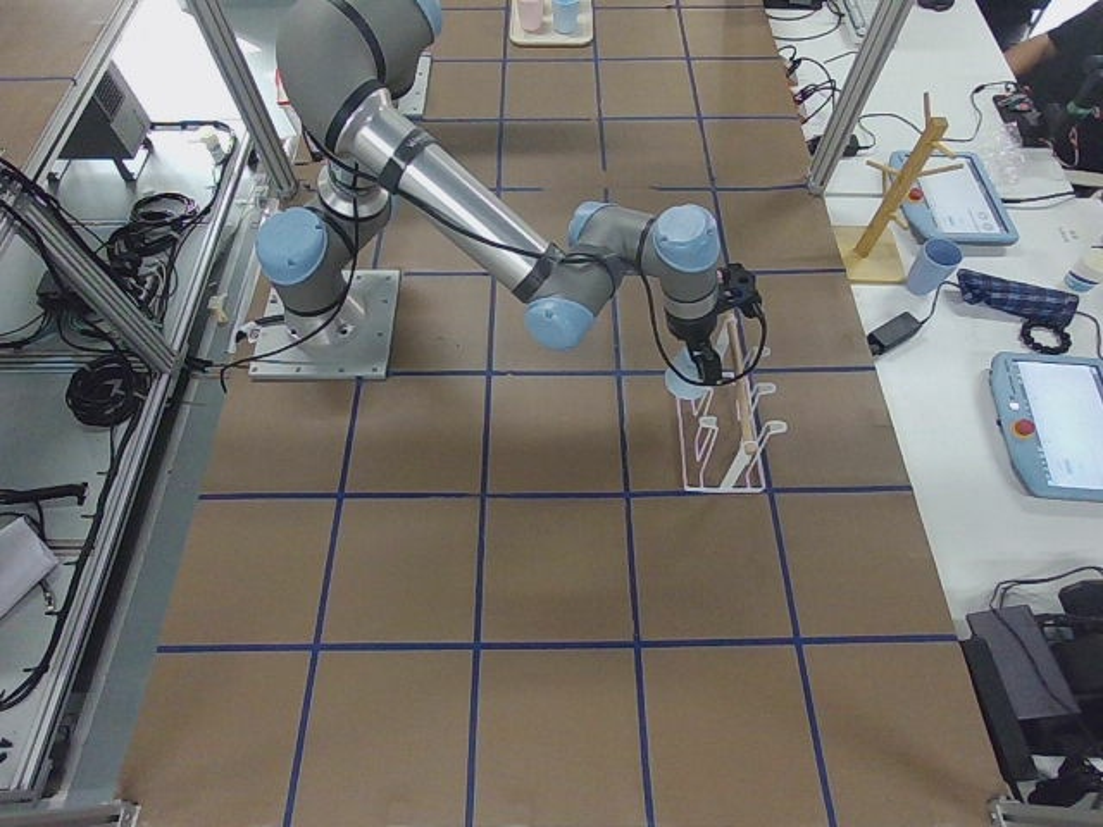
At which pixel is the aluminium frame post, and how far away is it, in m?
(871, 61), 1.142 m
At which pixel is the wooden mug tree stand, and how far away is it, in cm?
(876, 252), 140.0 cm
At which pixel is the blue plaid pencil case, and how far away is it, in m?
(986, 292), 1.314 m
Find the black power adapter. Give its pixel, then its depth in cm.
(891, 333), 128.3 cm
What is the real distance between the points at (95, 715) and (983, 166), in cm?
260.9
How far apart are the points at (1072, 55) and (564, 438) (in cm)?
186.5
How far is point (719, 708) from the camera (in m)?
0.901
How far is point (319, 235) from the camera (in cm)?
102.7
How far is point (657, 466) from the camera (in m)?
1.086
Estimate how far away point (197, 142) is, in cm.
245.0
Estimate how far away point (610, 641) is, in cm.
94.6
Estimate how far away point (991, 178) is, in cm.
150.6
